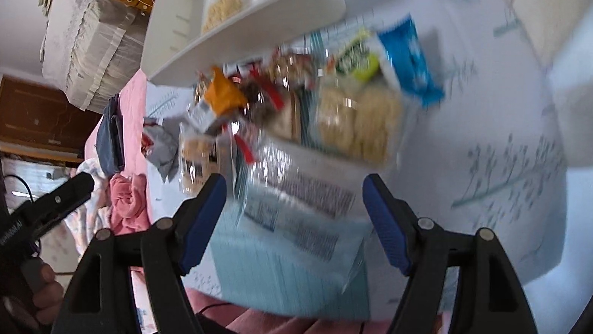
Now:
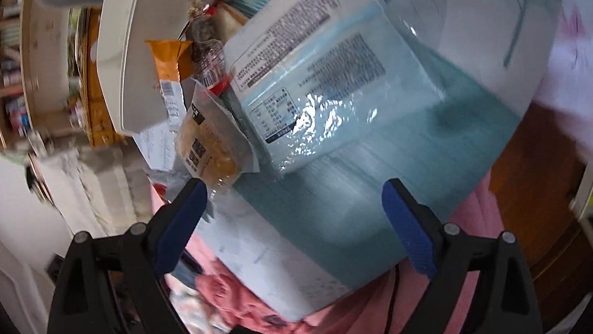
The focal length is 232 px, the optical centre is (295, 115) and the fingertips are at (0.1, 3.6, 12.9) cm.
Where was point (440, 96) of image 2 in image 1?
[345, 285]
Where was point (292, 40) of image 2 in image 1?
[306, 198]
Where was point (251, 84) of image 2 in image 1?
[262, 183]
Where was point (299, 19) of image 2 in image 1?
[321, 194]
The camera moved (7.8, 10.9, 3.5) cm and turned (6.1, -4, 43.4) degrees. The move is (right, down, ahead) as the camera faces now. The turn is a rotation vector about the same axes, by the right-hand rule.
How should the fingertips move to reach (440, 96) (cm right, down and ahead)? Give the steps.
Same point in image 1: (345, 285)
Lens distortion: too large to triangulate
Estimated depth: about 11.8 cm
Right of the camera: about 8.6 cm
Down from the camera: about -1.1 cm
From the fingertips = (right, down, depth) - fingertips = (8.6, -1.1, 11.8) - (0.1, 3.6, 12.9) = (8.5, -4.7, -1.1) cm
Would closing now pinch that exact spot? no
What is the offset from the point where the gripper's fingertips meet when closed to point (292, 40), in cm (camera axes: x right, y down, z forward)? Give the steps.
Same point in image 1: (306, 198)
Lens distortion: small
Corrected for the turn = (306, 198) rotated by (-6.1, 4, -43.4) degrees = (388, 188)
Disparity in y = 188 - 40 = 148 px
Pixels from centre = 188 - 115 = 73 px
Depth = (focal length * move down - pixels from centre * move ahead) / disparity = (232 * 10.9 - 73 * 3.5) / 148 = (2528.8 - 255.5) / 148 = 2273.3 / 148 = 15.4 cm
Right of the camera: about -0.1 cm
Down from the camera: about -5.1 cm
From the fingertips = (right, down, depth) - fingertips = (-0.1, -5.1, 15.4) - (0.1, 3.6, 12.9) = (-0.2, -8.7, 2.5) cm
Would closing now pinch that exact spot? no
